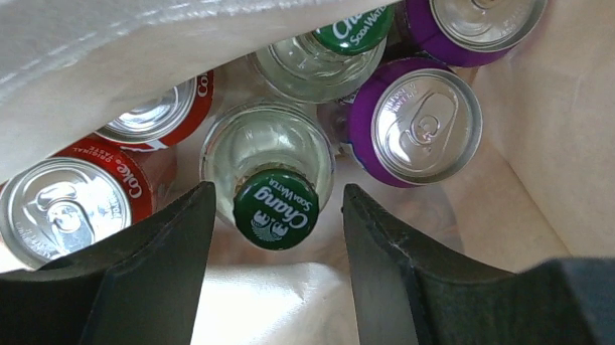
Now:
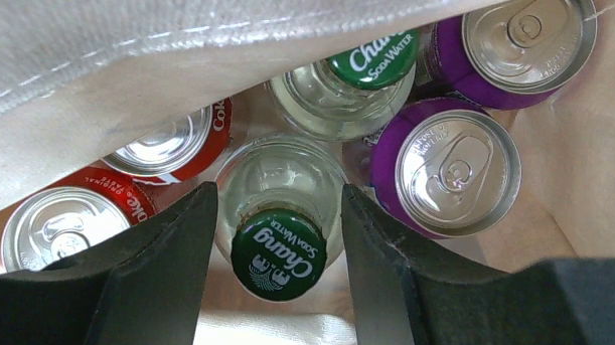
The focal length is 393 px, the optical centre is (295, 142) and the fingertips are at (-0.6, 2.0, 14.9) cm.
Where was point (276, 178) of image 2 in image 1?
[266, 141]
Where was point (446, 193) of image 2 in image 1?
[417, 146]
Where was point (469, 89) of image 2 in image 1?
[435, 48]
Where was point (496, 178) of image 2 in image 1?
[461, 130]
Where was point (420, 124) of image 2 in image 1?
[393, 83]
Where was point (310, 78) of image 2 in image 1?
[291, 46]
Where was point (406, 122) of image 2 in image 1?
[379, 82]
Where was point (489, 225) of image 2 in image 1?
[454, 173]
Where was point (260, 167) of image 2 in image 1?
[250, 132]
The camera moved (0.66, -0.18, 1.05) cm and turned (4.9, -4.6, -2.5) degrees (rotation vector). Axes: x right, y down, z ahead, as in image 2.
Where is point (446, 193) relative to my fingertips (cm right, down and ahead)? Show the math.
In image 1: (417, 146)
Lens distortion: small
With the camera's turn undone = (417, 146) rotated by (-4.9, 4.6, 2.5) degrees = (452, 187)
Shift in x = 452 − 446 = 6 px, too small to triangulate
Estimated depth ≈ 16.6 cm
Right of the camera = (x − centre x) × depth ÷ focal length = (446 − 295) × 16.6 ÷ 393 = 6.4 cm
Down from the camera = (y − centre y) × depth ÷ focal length = (193 − 142) × 16.6 ÷ 393 = 2.2 cm
From the fingertips = (right, down, depth) − fingertips = (6.4, 2.2, 16.6) − (-0.6, 2.0, 14.9) = (7.0, 0.2, 1.7) cm
If I closed now, would that point be between the fingertips? no
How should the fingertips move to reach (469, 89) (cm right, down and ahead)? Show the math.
In image 1: (435, 48)
Lens distortion: small
With the camera's turn undone = (435, 48) rotated by (-4.9, 4.6, 2.5) degrees = (472, 87)
Shift in x = 472 − 469 = 3 px, too small to triangulate
Estimated depth ≈ 17.2 cm
Right of the camera = (x − centre x) × depth ÷ focal length = (469 − 295) × 17.2 ÷ 393 = 7.6 cm
Down from the camera = (y − centre y) × depth ÷ focal length = (89 − 142) × 17.2 ÷ 393 = -2.3 cm
From the fingertips = (right, down, depth) − fingertips = (7.6, -2.3, 17.2) − (-0.6, 2.0, 14.9) = (8.2, -4.3, 2.3) cm
If I closed now, would that point be between the fingertips? no
